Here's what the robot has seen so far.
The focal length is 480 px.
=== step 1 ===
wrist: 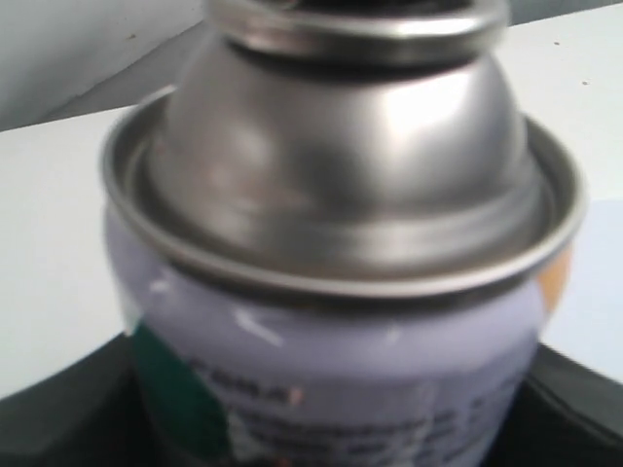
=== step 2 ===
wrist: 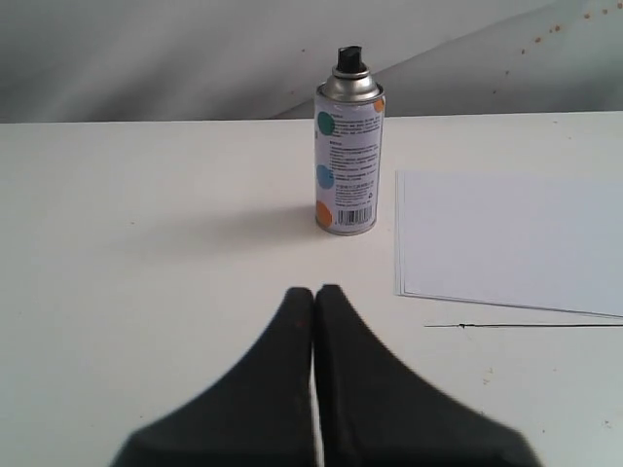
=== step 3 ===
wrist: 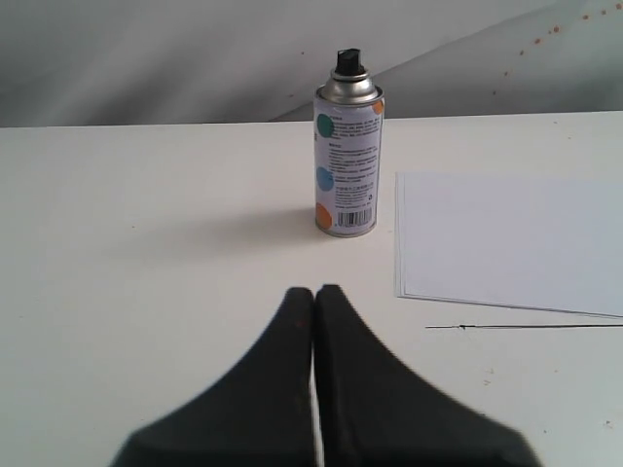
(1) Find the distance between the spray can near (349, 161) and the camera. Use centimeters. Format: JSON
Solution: {"answer_cm": 40.8}
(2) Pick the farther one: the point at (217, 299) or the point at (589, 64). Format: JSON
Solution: {"answer": "point at (589, 64)"}
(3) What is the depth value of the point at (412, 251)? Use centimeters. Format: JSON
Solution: {"answer_cm": 43.6}
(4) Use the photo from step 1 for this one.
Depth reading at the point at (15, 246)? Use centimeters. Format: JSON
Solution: {"answer_cm": 34.5}
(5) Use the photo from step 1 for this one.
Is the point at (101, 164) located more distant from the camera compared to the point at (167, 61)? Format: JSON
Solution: {"answer": false}
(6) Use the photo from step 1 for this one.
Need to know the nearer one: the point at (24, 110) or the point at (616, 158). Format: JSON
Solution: {"answer": "point at (616, 158)"}
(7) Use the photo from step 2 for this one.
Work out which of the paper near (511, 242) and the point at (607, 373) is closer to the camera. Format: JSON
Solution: {"answer": "point at (607, 373)"}
